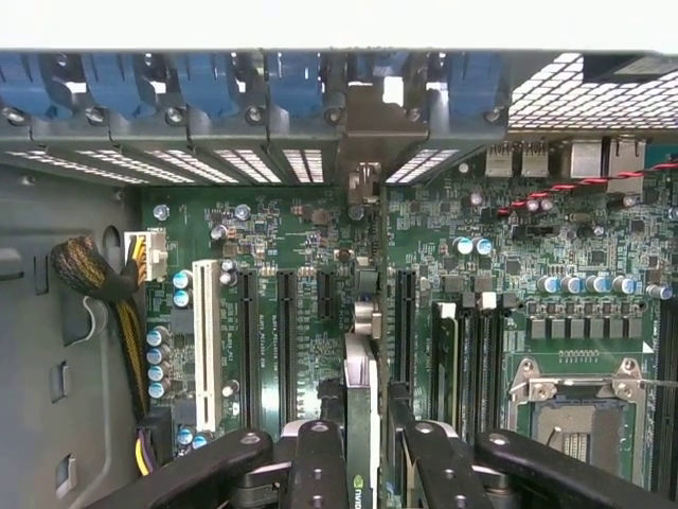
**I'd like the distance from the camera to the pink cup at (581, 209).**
no pink cup in view

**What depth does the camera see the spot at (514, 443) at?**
9.5 cm

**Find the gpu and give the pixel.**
(360, 424)

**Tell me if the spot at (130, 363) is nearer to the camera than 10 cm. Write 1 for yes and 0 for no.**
0

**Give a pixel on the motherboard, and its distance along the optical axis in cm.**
(307, 265), 21.6 cm

